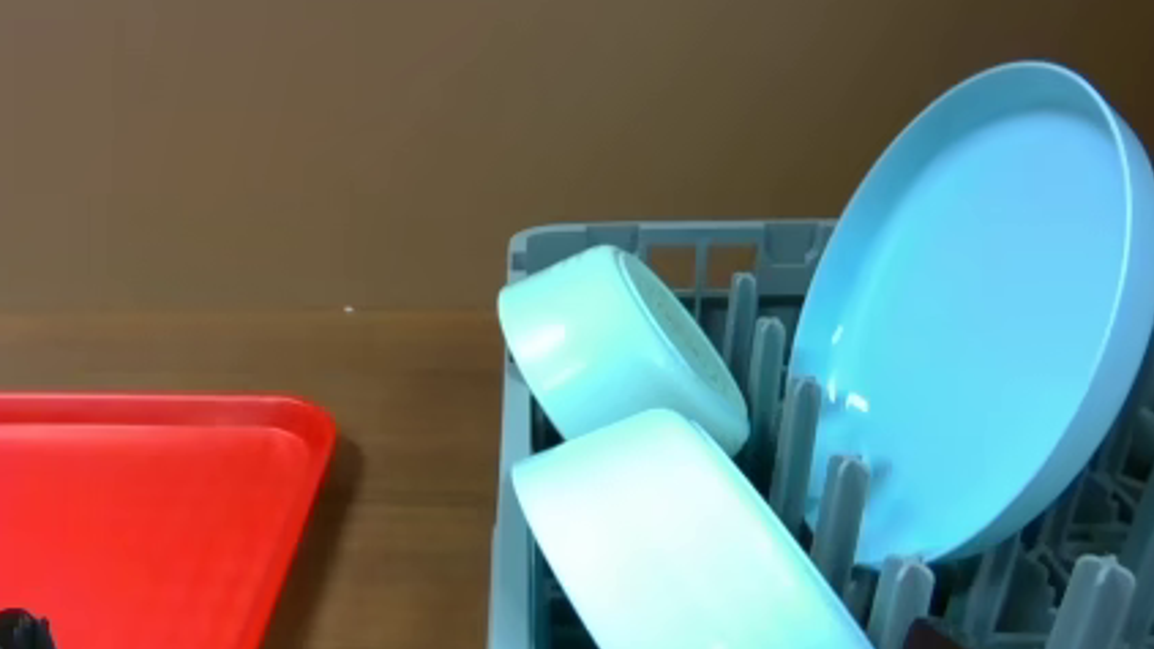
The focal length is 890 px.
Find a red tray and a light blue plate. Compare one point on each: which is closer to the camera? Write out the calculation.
Red tray: pixel (99, 511), depth: about 42.8 cm
Light blue plate: pixel (978, 320), depth: about 33.0 cm
Comparison: 33.0 < 42.8
Answer: light blue plate
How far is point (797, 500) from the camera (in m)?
0.353
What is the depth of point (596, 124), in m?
0.576
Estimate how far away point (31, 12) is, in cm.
56.9
